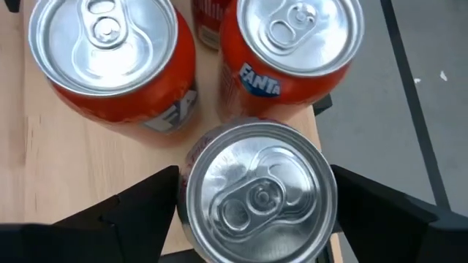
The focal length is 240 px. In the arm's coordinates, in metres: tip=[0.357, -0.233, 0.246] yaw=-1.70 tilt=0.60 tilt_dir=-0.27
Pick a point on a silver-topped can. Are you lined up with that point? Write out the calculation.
Silver-topped can: at (261, 193)
Spot straight below the gripper: (255, 172)
Gap right in the picture ≈ -0.003 m
Gap up in the picture ≈ -0.008 m
Picture right, in the arm's axes = (cos(yaw), sin(yaw)) = (cos(-1.70), sin(-1.70)) = (-0.129, -0.992)
Picture up, in the arm's axes = (-sin(yaw), cos(yaw)) = (0.992, -0.129)
Move = gap right × picture right + gap up × picture up = -0.003 × (-0.129, -0.992) + (-0.008) × (0.992, -0.129) = (-0.008, 0.004) m
New position = tip + move = (0.357, -0.233) + (-0.008, 0.004) = (0.349, -0.229) m
Distance to move = √((-0.008)² + 0.004²) = 0.009 m
Lined up (within 0.02 m)? 0.009 < 0.02, so yes
